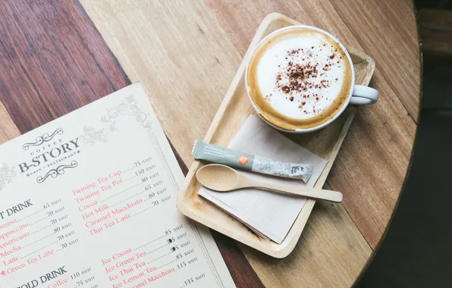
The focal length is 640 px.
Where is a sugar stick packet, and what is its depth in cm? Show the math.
Position in the image: (249, 161)
Opposite edges: (193, 149), (310, 175)
Size in pixels = √((310 − 193)² + (175 − 149)²) = 120 px
Real size ≈ 10.5 cm
Depth = focal length × real size ÷ size in pixels = 640 × 10.5 ÷ 120 = 56.0 cm
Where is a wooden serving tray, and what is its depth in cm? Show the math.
Position in the image: (232, 124)
Opposite edges: (221, 231), (348, 47)
Size in pixels = √((348 − 221)² + (231 − 47)²) = 224 px
Real size ≈ 20.0 cm
Depth = focal length × real size ÷ size in pixels = 640 × 20.0 ÷ 224 = 57.1 cm
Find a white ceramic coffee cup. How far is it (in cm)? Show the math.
Position in the image: (353, 96)
Opposite edges: (248, 63), (375, 101)
Size in pixels = √((375 − 248)² + (101 − 63)²) = 133 px
Real size ≈ 11.0 cm
Depth = focal length × real size ÷ size in pixels = 640 × 11.0 ÷ 133 = 52.9 cm
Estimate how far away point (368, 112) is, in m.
0.576
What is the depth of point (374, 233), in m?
0.563
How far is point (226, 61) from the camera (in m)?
0.586
